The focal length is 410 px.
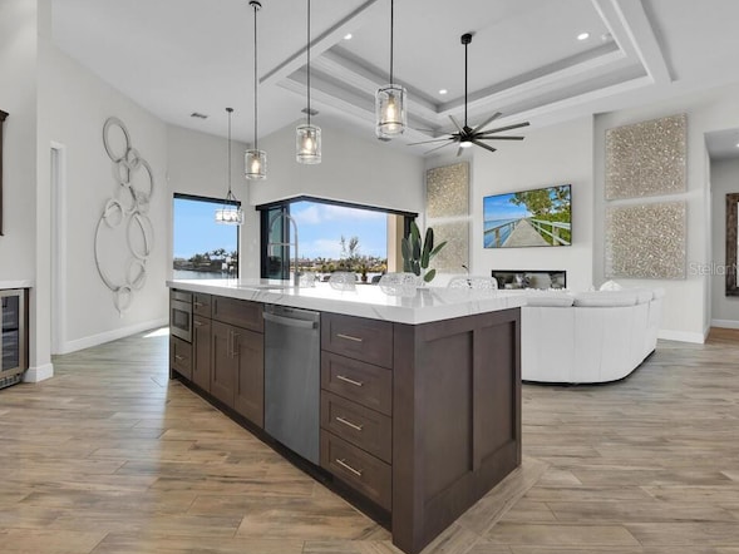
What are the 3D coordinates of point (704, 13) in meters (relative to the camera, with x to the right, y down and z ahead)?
(3.04, -2.40, 3.70)

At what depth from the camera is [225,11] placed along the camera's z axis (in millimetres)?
3488

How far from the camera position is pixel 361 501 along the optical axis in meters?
1.67

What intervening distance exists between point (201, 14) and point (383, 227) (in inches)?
219

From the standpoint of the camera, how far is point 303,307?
189cm

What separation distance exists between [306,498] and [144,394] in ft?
6.54

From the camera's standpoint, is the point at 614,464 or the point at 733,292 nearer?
the point at 614,464

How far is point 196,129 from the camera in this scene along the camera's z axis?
6.56 metres

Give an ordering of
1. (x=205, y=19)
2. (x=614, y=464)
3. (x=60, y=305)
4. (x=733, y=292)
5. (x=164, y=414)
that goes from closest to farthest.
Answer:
(x=614, y=464) → (x=164, y=414) → (x=205, y=19) → (x=60, y=305) → (x=733, y=292)

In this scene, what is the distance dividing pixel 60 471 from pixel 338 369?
1466 millimetres

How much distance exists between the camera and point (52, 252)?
438cm

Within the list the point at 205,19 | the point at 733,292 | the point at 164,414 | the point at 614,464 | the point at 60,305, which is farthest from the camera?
the point at 733,292

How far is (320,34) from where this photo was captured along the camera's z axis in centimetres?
375

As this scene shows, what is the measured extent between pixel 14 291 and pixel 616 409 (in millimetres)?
4747

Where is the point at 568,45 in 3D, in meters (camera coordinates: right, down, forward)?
(2.28, -2.65, 4.64)

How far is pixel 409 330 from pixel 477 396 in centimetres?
54

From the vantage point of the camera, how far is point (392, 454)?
1.49 metres

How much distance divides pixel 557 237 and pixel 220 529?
20.3 feet

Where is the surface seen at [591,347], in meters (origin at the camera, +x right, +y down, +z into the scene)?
(1.83, 0.58, 3.41)

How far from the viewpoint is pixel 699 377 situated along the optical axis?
12.2ft

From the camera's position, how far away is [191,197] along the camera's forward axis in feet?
21.8

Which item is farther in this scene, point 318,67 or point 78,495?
point 318,67

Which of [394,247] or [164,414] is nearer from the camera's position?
[164,414]
